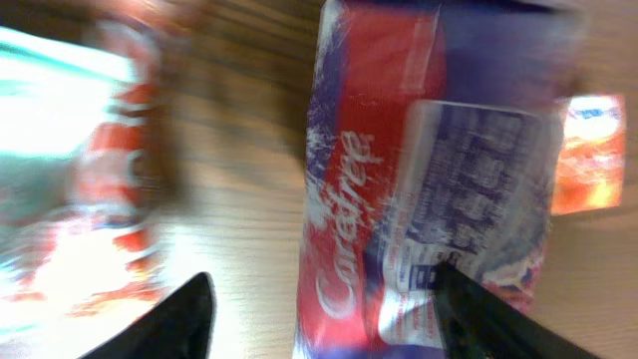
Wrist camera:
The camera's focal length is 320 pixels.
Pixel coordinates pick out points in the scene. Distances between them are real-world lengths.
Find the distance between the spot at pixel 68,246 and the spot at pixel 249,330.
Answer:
10.5 cm.
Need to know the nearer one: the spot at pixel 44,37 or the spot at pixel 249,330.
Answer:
The spot at pixel 44,37.
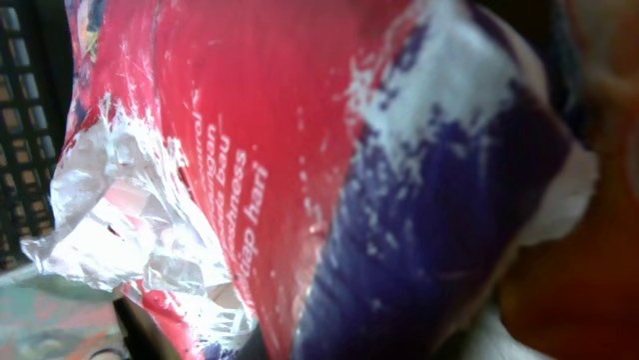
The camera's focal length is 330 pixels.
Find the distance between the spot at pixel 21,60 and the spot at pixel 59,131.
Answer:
8.4 cm.
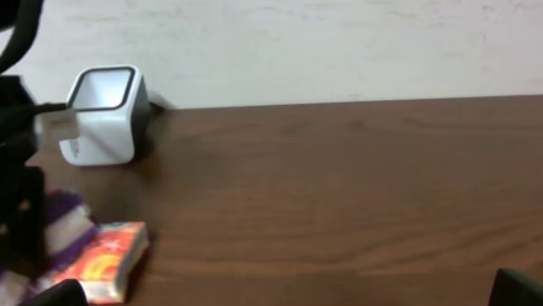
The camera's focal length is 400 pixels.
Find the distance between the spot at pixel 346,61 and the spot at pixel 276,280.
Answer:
36.8 cm.
